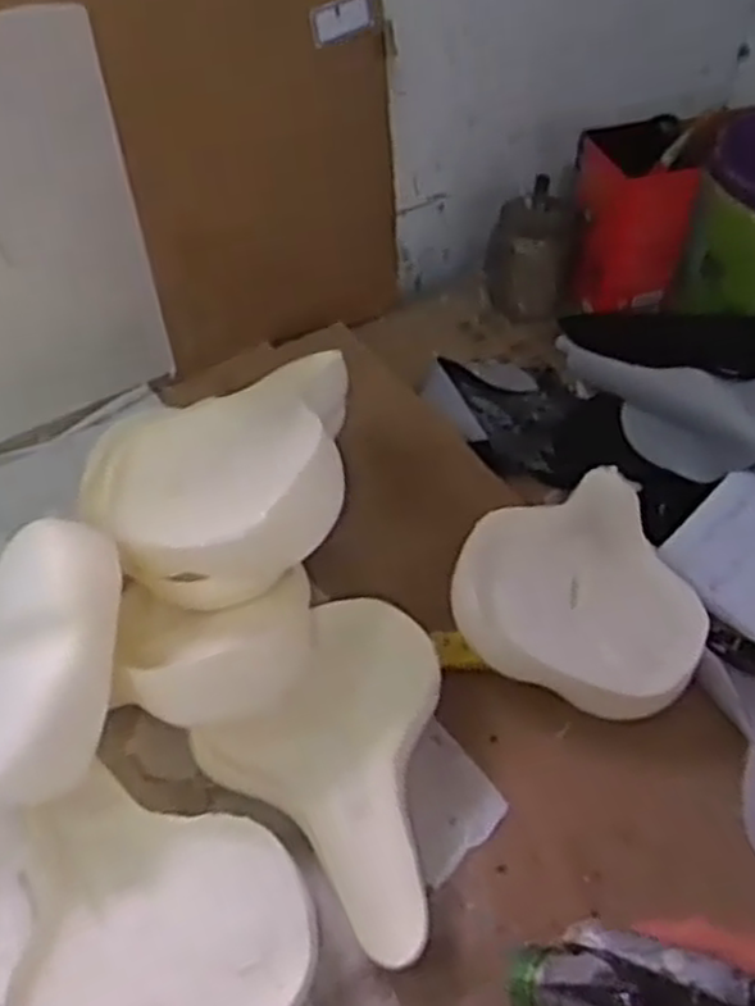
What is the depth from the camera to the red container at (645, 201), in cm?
109.1
